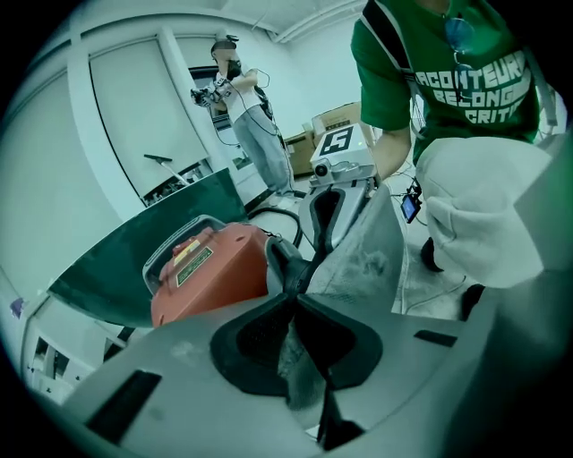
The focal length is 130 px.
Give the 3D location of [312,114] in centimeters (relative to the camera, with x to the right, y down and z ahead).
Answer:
(27.3, -136.8, 133.8)

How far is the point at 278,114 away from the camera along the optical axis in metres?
1.522

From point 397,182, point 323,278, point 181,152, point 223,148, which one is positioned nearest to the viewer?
point 323,278

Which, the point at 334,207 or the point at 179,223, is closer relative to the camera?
the point at 334,207

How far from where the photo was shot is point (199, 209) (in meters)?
0.584

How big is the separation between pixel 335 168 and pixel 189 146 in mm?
1550

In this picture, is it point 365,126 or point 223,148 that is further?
point 223,148

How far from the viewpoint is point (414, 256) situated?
1.390 feet

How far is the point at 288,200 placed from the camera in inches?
47.77

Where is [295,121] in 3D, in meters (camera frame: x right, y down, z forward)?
(0.062, -1.394, 1.488)

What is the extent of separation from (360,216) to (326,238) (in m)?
0.043

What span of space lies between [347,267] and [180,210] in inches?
25.99

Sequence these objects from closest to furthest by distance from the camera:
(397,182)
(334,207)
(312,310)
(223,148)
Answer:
1. (312,310)
2. (334,207)
3. (397,182)
4. (223,148)

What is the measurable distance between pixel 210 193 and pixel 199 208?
0.359 ft

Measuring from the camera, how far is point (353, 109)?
0.916 metres

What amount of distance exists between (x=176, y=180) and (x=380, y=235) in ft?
5.053

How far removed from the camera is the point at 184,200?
509mm

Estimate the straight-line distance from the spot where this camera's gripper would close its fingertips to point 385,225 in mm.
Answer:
119

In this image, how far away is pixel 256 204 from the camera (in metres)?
1.542

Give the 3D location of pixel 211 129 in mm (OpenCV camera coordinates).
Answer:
(-830, -1052, 1126)

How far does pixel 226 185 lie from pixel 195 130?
0.989 metres

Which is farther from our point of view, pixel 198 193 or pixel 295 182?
pixel 295 182

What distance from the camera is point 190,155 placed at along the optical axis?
1.065m

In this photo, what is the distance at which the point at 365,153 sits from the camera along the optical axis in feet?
0.469

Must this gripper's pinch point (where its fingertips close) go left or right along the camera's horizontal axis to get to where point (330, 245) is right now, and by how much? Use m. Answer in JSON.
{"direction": "right", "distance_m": 0.031}

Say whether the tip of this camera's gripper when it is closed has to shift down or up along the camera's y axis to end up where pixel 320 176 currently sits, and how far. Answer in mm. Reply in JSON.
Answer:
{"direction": "up", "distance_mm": 129}

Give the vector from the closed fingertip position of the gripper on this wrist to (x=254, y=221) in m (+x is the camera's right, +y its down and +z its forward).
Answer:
(-0.339, -0.119, 1.128)
